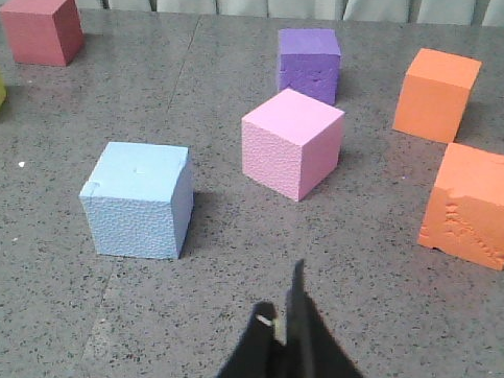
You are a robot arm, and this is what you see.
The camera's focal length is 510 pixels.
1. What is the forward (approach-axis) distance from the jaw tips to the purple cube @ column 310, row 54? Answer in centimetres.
41.8 centimetres.
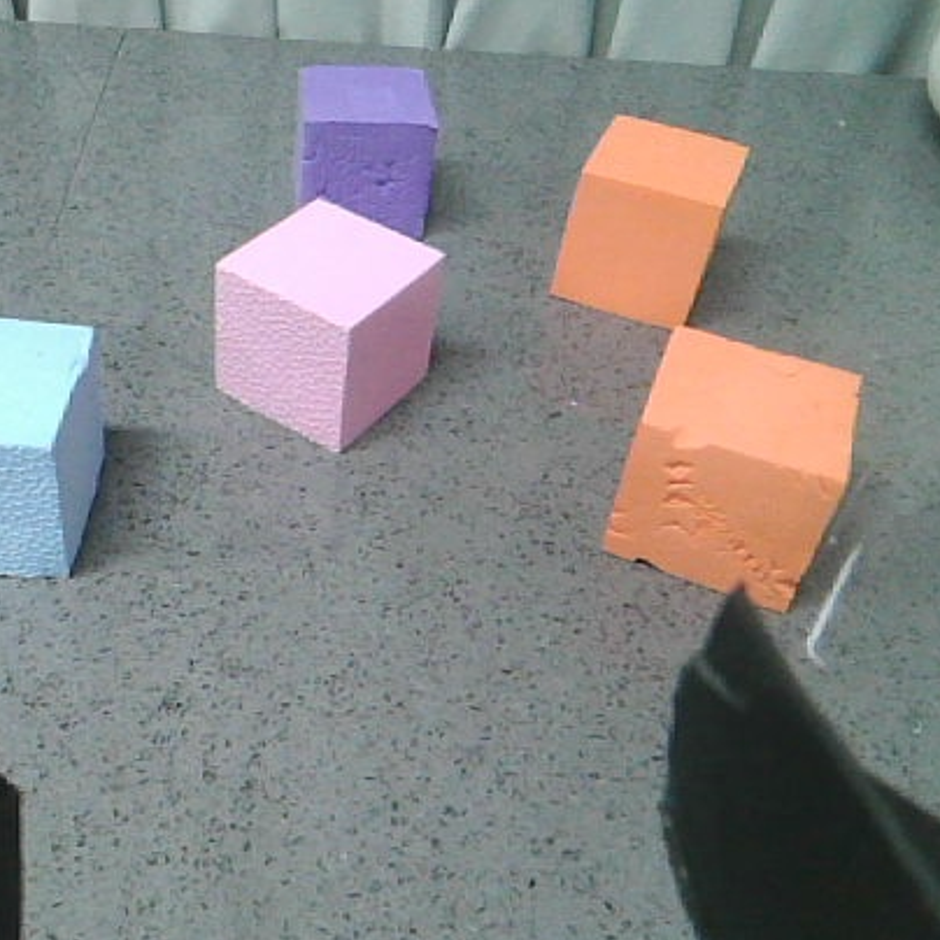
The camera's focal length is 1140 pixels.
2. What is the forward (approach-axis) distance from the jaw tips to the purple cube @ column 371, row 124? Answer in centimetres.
41.9 centimetres.
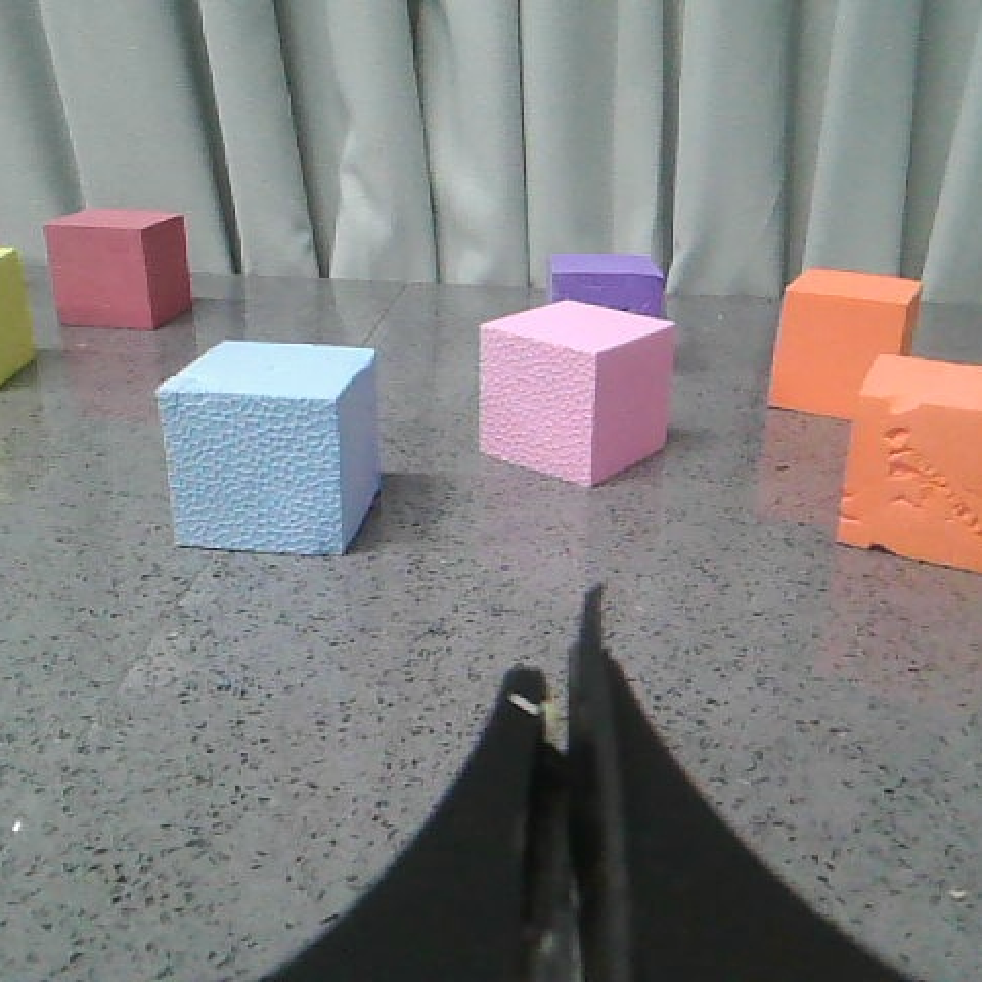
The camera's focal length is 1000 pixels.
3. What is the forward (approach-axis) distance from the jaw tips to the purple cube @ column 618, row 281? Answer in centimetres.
43.9 centimetres.
